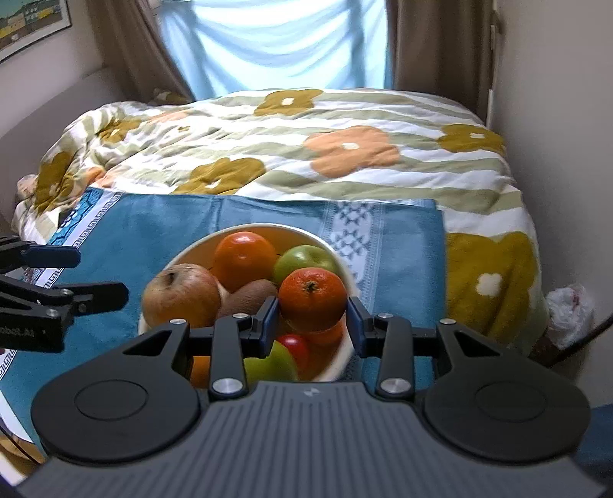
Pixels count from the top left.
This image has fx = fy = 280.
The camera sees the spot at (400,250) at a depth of 29.3 centimetres.
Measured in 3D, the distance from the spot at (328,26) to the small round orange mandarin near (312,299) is 155.0 centimetres.
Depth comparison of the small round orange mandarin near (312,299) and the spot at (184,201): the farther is the spot at (184,201).
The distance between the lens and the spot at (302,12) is 116.0 centimetres.
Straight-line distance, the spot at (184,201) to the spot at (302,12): 134.7 centimetres.
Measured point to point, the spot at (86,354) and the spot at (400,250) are 38.3 centimetres apart.
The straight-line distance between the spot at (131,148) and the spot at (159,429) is 133.1 centimetres.
